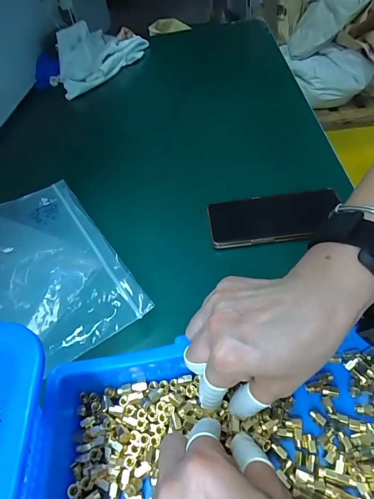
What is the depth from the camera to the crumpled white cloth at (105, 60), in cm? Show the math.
Opposite edges: (50, 83), (140, 36)
Real span across the line of sight ~ 24.7 cm
Span in the image = sqrt((140 - 50)**2 + (83 - 36)**2) = 102 px
Focal length ~ 330 px
Distance from the camera = focal length * real span / span in the image = 330 * 24.7 / 102 = 79.9 cm
